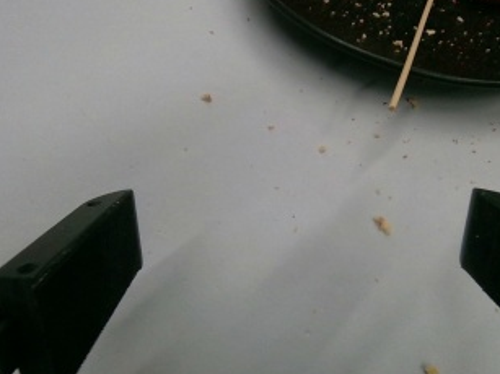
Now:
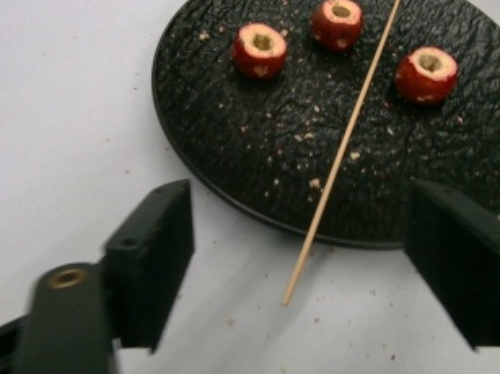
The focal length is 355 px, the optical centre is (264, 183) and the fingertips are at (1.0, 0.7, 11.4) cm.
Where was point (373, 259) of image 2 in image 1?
[455, 112]
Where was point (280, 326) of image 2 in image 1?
[371, 158]
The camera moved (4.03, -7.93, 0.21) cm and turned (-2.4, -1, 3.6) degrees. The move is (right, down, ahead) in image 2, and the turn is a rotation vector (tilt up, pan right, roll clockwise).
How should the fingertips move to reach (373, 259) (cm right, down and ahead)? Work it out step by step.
Same point in image 1: (455, 112)
Lens distortion: small
Corrected for the turn = (455, 112) rotated by (2.4, 1, -3.6) degrees = (460, 83)
Shift in y = 83 - 259 = -176 px
Pixels from centre = 83 - 183 = -100 px
Depth = (focal length * move down - pixels from centre * move ahead) / shift = (355 * (-7.93) - (-100) * 0.21) / (-176) = (-2815.15 - (-21)) / (-176) = -2794.15 / (-176) = 15.9 cm
Right of the camera = (x - centre x) * depth / focal length = (373 - 264) * 15.9 / 355 = 4.9 cm
Down from the camera = (y - centre y) * depth / focal length = (259 - 183) * 15.9 / 355 = 3.4 cm
Offset = (right, down, depth) - fingertips = (4.9, 3.4, 15.9) - (1.0, 0.7, 11.4) = (3.9, 2.7, 4.5) cm
Would the fingertips close on that exact spot? no
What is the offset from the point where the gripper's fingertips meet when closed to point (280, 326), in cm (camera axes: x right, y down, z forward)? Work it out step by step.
Same point in image 1: (371, 158)
Lens distortion: small
Corrected for the turn = (371, 158) rotated by (2.4, 1, -3.6) degrees = (376, 136)
Shift in y = 136 - 326 = -190 px
Pixels from centre = 136 - 183 = -47 px
Depth = (focal length * move down - pixels from centre * move ahead) / shift = (355 * (-7.93) - (-47) * 0.21) / (-190) = (-2815.15 - (-9.87)) / (-190) = -2805.28 / (-190) = 14.8 cm
Right of the camera = (x - centre x) * depth / focal length = (280 - 264) * 14.8 / 355 = 0.7 cm
Down from the camera = (y - centre y) * depth / focal length = (326 - 183) * 14.8 / 355 = 6.0 cm
Offset = (right, down, depth) - fingertips = (0.7, 6.0, 14.8) - (1.0, 0.7, 11.4) = (-0.3, 5.3, 3.4) cm
Would the fingertips close on that exact spot? no
